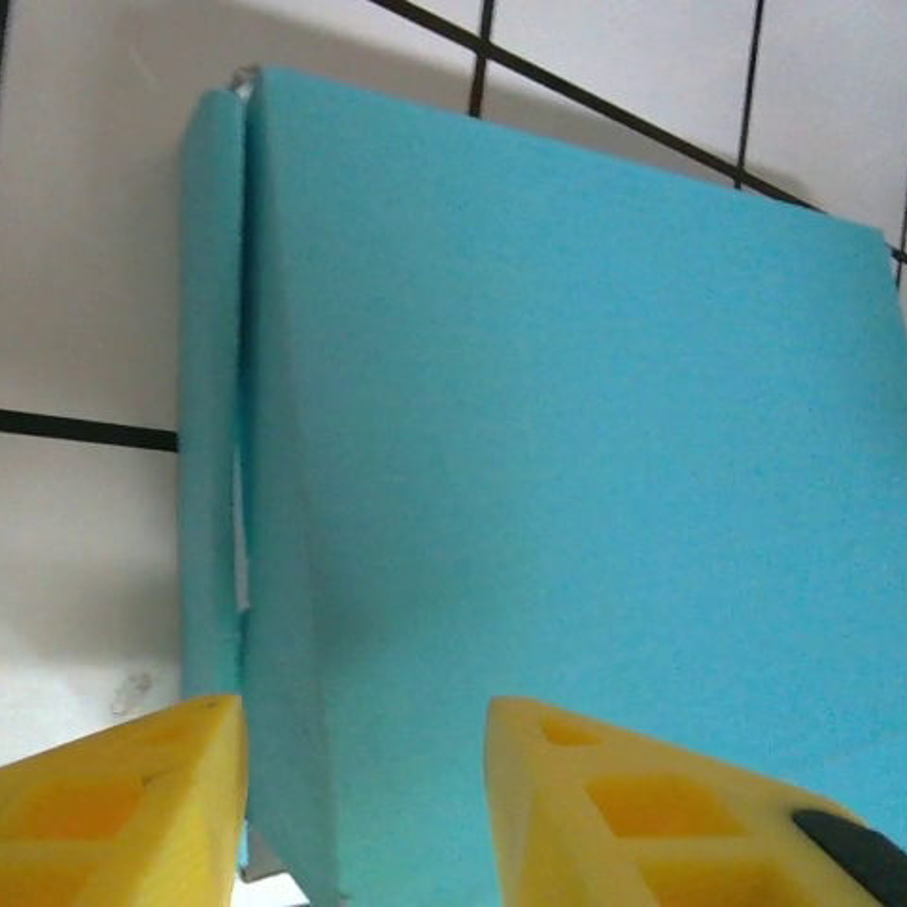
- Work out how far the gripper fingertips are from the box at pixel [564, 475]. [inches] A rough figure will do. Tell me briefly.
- Distance from the claw tips to the box at pixel [564, 475] is estimated at 3 inches.
